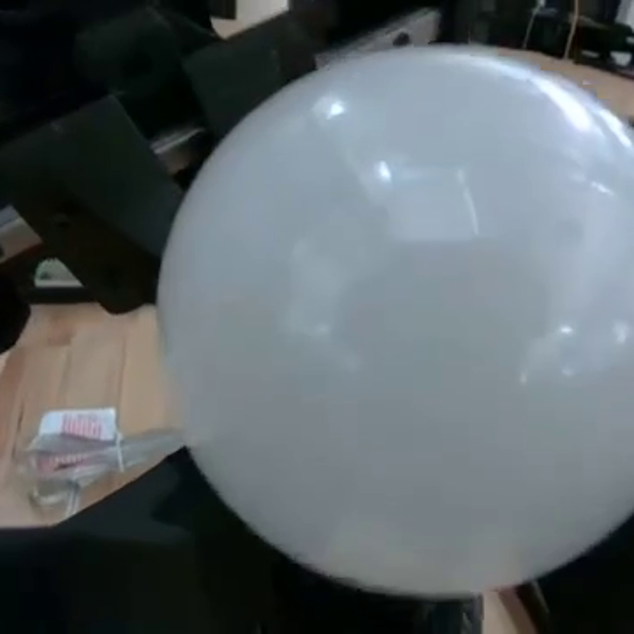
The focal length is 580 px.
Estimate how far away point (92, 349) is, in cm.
49.9
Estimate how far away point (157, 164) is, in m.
0.12
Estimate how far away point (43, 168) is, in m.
0.12
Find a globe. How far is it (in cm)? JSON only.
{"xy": [428, 317], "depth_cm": 6.3}
